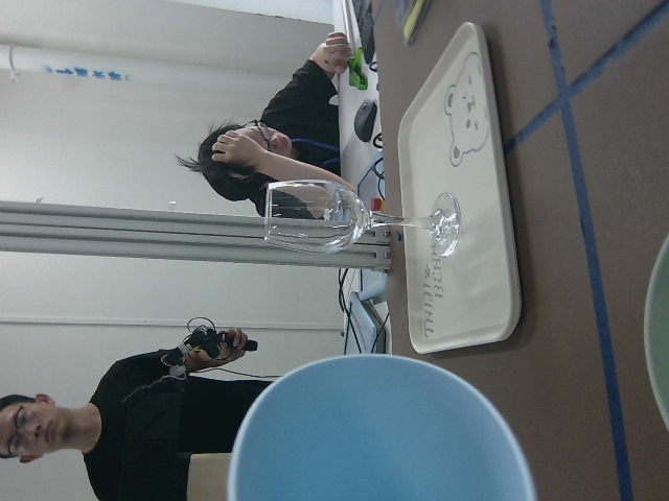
Question: I'm trying to figure out if the surface at (543,325) or the surface at (159,423) is closer to the camera. Which?
[A] the surface at (159,423)
[B] the surface at (543,325)
Answer: B

Question: I'm trying to figure out if the surface at (439,282) or the surface at (505,204) is closer to the camera. Which?
[A] the surface at (439,282)
[B] the surface at (505,204)
Answer: B

Question: I'm trying to figure out if the surface at (348,64) or the surface at (429,184) is closer to the camera. Which?
[A] the surface at (348,64)
[B] the surface at (429,184)
Answer: B

Question: Please report the distance between the lens and the surface at (443,208).
[A] 787mm
[B] 536mm
[C] 365mm
[D] 248mm
Answer: B

Question: How far from the surface at (348,64) is the surface at (439,282)?
[A] 3299mm
[B] 1840mm
[C] 5917mm
[D] 1026mm
Answer: D

Question: Calculate the distance from the surface at (505,204) to the surface at (543,325).
[A] 107mm
[B] 63mm
[C] 181mm
[D] 307mm
Answer: A

Question: need distance the surface at (443,208) to the surface at (429,184)
[A] 62mm
[B] 13mm
[C] 28mm
Answer: A

